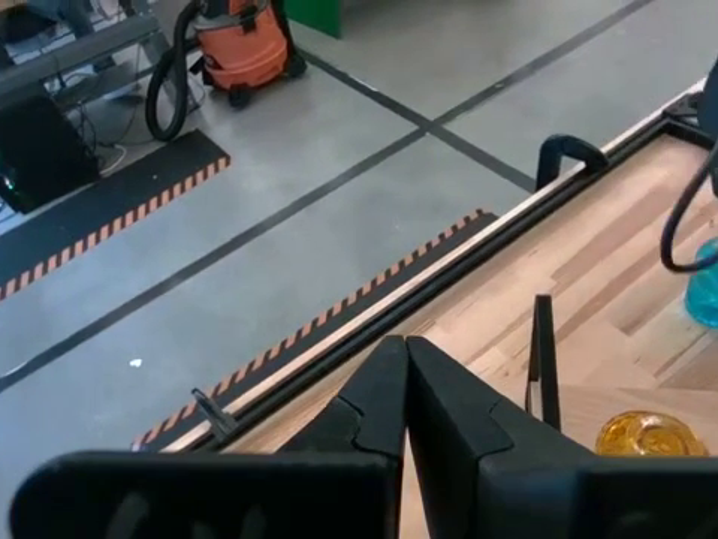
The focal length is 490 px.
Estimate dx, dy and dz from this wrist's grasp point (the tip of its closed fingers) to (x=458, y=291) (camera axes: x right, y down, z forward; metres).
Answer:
(0.113, 0.007, 0.496)

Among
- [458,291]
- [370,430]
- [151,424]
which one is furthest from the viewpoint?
[151,424]

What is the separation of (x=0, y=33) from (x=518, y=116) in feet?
8.861

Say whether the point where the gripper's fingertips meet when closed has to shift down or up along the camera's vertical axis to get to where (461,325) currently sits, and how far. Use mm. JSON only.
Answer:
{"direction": "down", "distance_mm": 46}

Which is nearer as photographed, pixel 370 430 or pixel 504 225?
pixel 370 430

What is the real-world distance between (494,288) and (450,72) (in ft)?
7.777

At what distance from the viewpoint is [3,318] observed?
6.735ft

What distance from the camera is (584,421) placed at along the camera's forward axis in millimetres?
427

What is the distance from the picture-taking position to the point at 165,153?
267.5 centimetres

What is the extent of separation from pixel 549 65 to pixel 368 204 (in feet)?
4.357

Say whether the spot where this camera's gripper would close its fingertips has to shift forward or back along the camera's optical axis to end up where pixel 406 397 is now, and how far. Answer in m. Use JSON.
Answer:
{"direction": "back", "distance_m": 0.032}

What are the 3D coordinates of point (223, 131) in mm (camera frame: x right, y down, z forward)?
(-756, -773, 2717)

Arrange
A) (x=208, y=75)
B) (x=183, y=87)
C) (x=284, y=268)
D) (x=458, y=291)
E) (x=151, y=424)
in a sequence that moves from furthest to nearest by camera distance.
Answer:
(x=208, y=75)
(x=183, y=87)
(x=284, y=268)
(x=151, y=424)
(x=458, y=291)

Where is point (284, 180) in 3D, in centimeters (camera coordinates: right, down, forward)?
(-35.0, -42.1, 230.2)

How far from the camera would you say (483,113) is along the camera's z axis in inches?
92.75

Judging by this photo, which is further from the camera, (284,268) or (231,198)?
(231,198)

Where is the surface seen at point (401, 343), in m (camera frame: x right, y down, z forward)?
(0.009, 0.015, 0.101)

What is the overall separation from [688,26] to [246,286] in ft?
8.711

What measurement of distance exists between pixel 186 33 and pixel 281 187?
1230mm

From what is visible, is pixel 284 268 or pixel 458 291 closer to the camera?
pixel 458 291

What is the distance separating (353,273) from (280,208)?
55.0 cm

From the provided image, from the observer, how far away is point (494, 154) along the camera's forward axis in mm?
2135

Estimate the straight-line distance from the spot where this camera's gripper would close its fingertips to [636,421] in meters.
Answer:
0.296

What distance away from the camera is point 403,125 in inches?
95.15

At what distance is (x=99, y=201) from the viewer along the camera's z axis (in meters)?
2.495

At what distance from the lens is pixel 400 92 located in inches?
103.27

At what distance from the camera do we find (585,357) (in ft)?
1.688
